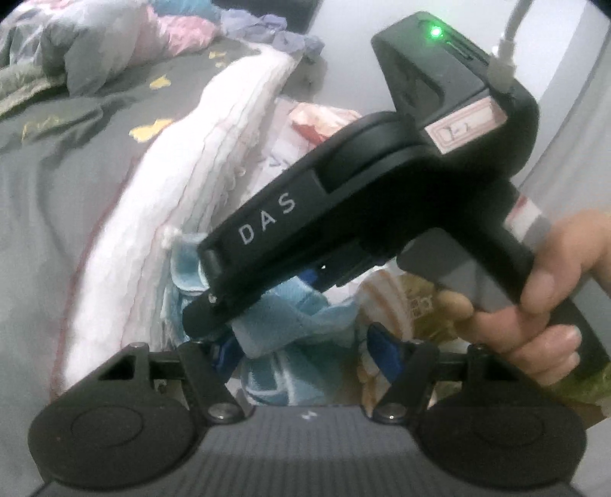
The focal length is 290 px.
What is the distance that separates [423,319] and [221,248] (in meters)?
0.175

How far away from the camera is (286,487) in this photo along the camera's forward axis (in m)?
0.038

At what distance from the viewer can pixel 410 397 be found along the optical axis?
64mm

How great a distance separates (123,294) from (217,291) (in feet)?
0.214

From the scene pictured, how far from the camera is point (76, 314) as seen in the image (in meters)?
0.094

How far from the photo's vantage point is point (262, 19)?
3.960ft

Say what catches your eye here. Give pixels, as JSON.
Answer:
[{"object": "bed", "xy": [57, 172]}, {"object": "green lamp", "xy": [435, 31]}]

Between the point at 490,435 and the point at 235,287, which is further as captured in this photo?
the point at 235,287

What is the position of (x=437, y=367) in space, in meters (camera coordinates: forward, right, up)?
(0.083, 0.042, -0.035)

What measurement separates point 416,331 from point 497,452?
0.588ft

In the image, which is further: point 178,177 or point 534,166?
point 534,166

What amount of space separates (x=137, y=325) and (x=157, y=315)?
1.7cm

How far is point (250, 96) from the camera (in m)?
0.355

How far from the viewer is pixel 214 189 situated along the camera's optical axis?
0.224m

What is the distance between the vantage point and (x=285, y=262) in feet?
0.290

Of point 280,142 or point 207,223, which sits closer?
point 207,223

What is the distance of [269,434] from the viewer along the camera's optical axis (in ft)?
0.172

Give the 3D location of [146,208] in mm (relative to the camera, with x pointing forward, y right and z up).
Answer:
(154, -101, 33)
